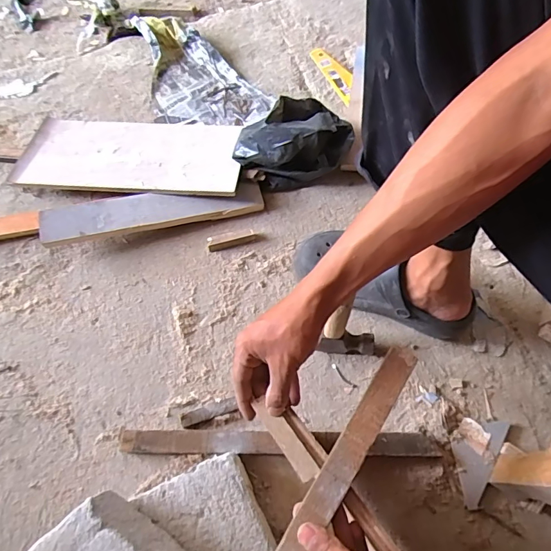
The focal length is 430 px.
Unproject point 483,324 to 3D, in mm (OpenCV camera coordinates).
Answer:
(318, 74, 649)

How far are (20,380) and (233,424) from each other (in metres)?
0.324

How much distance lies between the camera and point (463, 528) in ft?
1.776

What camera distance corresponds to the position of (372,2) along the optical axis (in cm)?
37.5

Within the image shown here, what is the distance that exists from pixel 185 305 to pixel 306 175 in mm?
297

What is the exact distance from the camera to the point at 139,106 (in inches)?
33.71

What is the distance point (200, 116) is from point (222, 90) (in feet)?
0.270

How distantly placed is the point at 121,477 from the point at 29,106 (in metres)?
0.728

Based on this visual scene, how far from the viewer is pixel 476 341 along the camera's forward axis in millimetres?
637

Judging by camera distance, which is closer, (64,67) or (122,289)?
(122,289)

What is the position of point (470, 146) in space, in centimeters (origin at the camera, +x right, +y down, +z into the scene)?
(13.8, -9.1, 29.9)

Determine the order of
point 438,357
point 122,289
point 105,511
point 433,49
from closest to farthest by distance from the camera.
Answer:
point 433,49
point 105,511
point 438,357
point 122,289

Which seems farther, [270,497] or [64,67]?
[64,67]

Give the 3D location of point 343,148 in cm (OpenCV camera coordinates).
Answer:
(11.9, -22.1, 74.1)

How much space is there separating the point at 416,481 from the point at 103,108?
847 millimetres

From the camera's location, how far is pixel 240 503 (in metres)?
0.504

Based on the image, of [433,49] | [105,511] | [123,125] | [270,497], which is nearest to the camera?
[433,49]

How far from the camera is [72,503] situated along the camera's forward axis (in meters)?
0.578

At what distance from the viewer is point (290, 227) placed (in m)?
0.732

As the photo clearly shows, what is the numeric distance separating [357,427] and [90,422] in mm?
401

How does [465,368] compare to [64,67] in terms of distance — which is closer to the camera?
[465,368]

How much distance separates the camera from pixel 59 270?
2.352ft

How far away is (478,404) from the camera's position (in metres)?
0.601
